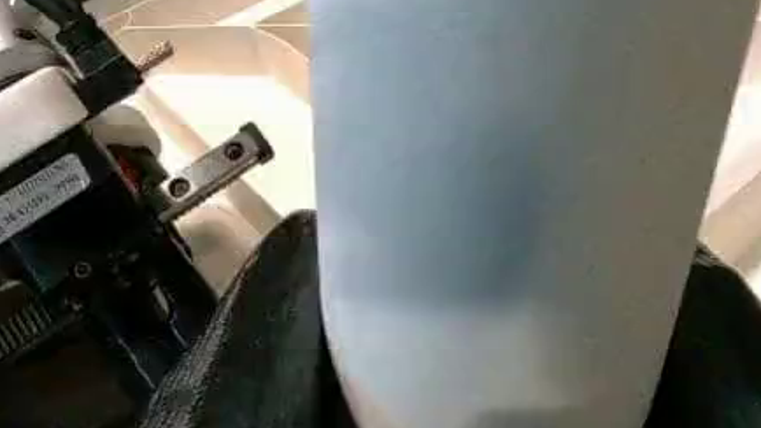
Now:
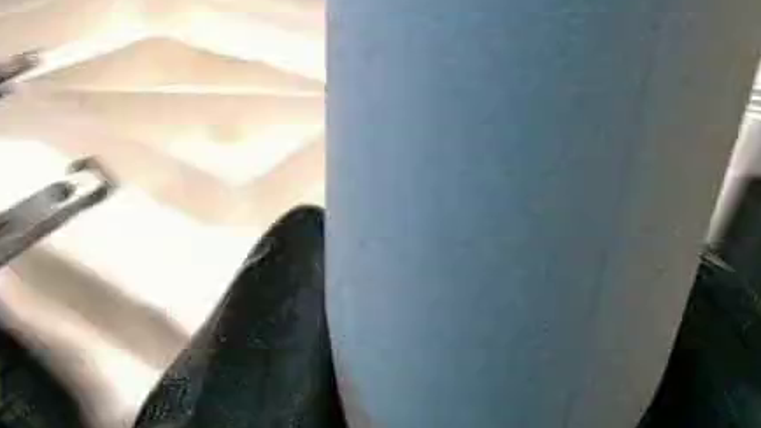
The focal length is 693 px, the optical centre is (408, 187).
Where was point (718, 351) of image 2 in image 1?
on the gripper
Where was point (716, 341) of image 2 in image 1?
on the gripper
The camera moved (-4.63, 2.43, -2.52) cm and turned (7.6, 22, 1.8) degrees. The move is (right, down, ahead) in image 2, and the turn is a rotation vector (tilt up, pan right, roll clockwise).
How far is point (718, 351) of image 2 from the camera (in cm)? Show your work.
Same point in image 1: it moves with the camera, so can't triangulate
Depth by eye ~ 6.7 cm
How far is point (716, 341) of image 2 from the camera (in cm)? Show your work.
Same point in image 1: it moves with the camera, so can't triangulate
Depth by eye ~ 6.8 cm
